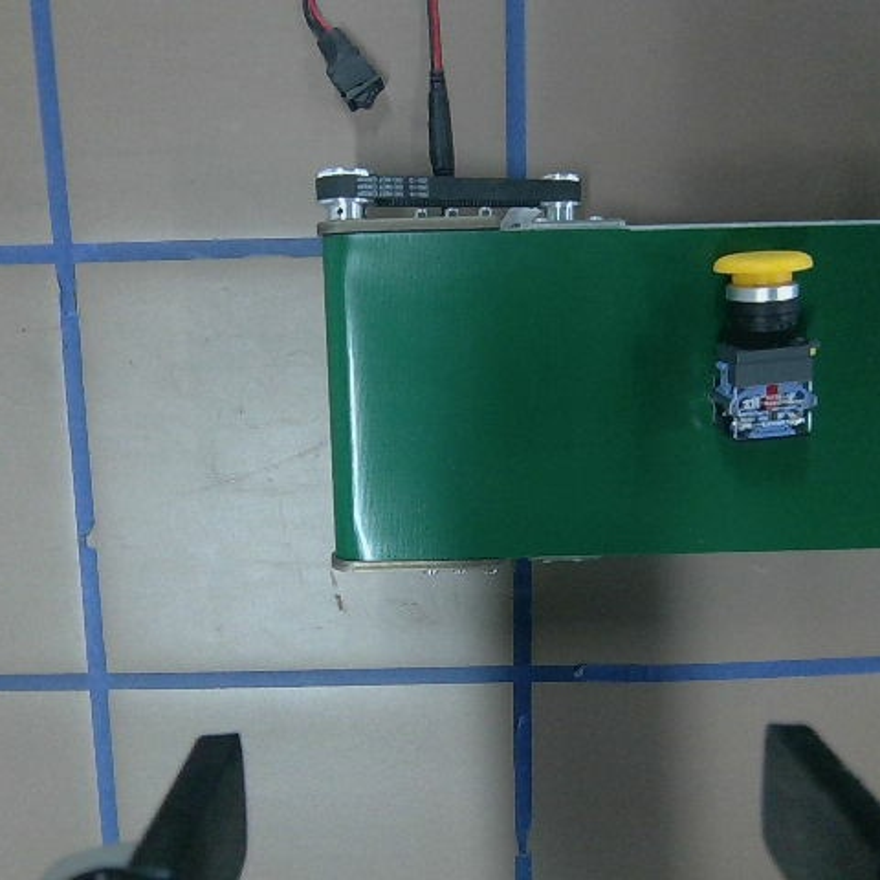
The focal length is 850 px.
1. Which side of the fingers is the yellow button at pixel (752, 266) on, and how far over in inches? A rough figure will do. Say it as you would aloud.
five inches right
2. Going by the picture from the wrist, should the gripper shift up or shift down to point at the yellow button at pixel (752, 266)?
up
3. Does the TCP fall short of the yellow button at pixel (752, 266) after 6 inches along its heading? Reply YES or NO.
YES
